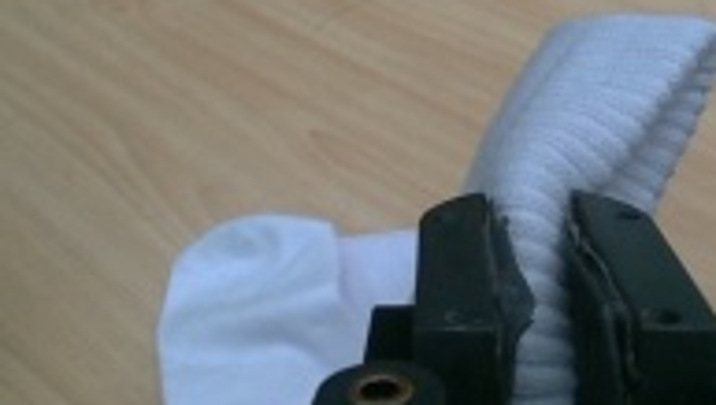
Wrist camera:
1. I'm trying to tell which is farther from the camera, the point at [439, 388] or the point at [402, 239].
Looks like the point at [402, 239].
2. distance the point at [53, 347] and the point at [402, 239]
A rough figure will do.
That's roughly 16 centimetres.
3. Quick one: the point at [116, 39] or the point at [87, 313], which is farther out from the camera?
It's the point at [116, 39].
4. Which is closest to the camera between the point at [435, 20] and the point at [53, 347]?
the point at [53, 347]
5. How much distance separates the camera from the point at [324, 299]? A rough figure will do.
The camera is 31 centimetres from the point at [324, 299].
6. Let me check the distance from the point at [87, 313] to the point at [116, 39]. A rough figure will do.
About 17 centimetres, straight-line.
